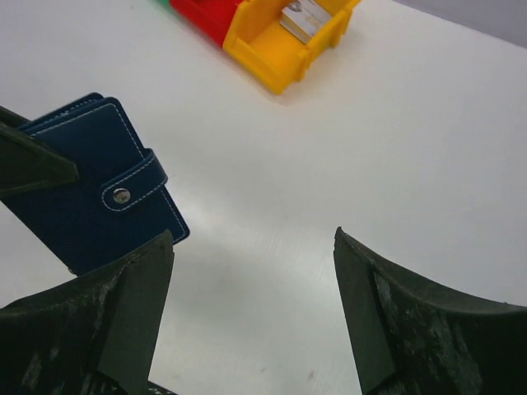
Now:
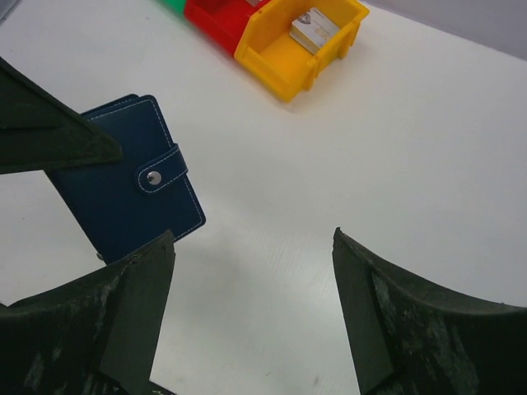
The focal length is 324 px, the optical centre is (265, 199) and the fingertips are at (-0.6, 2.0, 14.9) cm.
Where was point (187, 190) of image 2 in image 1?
[165, 203]
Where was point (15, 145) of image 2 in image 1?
out of view
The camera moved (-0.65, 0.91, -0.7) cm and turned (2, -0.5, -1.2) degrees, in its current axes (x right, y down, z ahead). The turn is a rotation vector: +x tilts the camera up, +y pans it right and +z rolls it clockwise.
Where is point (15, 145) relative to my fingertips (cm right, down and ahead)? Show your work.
Match in image 1: out of view, so can't triangulate
Depth ≈ 16.9 cm
Right of the camera ≈ -13.3 cm
Down from the camera ≈ -2.9 cm
From the fingertips = (right, down, depth) - fingertips = (-13.3, -2.9, 16.9) - (-0.6, 2.0, 14.9) = (-12.7, -4.9, 2.0) cm
Between the fingers? no
